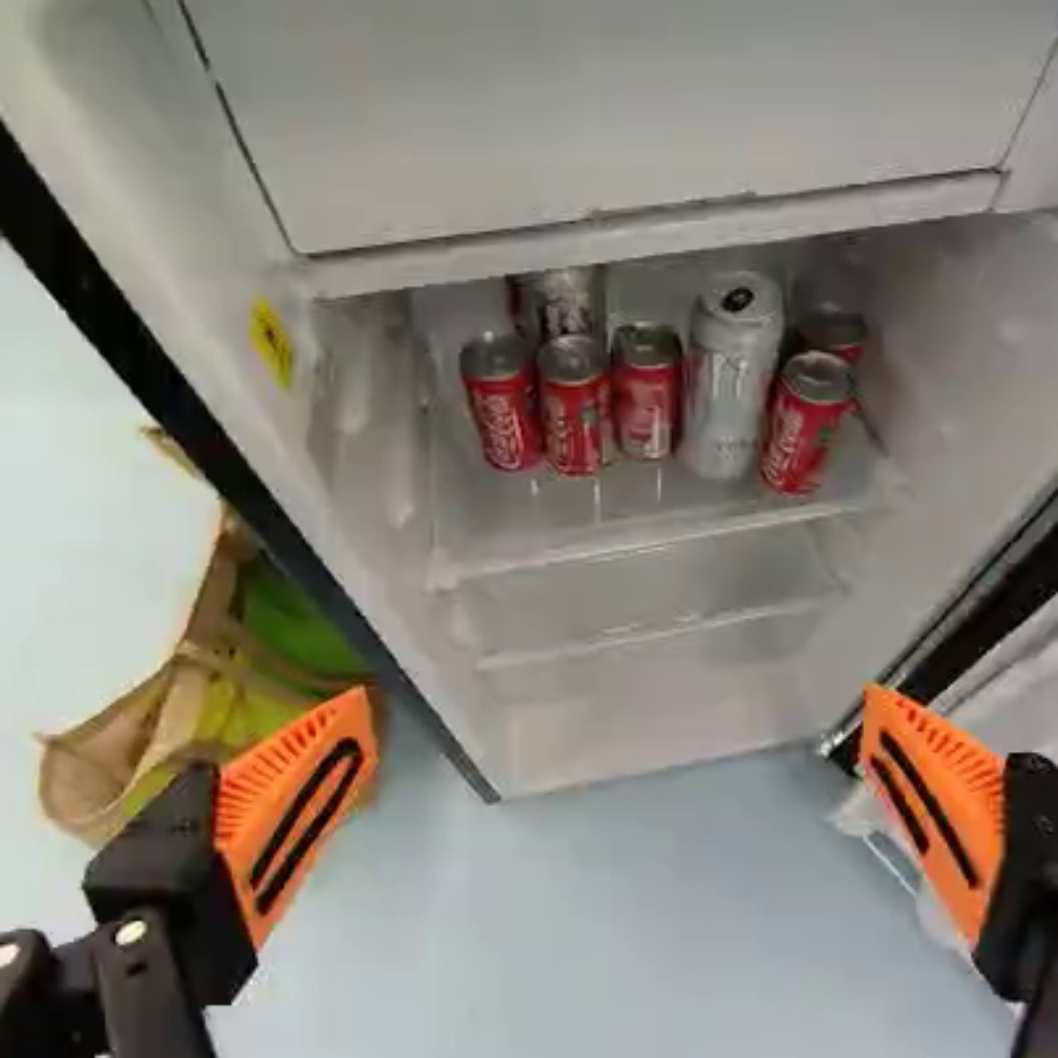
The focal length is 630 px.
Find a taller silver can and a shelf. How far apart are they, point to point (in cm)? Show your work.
Taller silver can: at (738, 377), depth ~ 44.0 cm
Shelf: at (627, 519), depth ~ 49.2 cm
Offset across the image ~ 12.3 cm
Depth offset = 49.2 - 44.0 = 5.2 cm
Total distance = sqrt(offset across the image**2 + depth offset**2) = sqrt(12.3**2 + 5.2**2) = 13.4 cm
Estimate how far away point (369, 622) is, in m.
0.365
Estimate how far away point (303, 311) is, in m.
0.289
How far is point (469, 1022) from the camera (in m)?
0.650
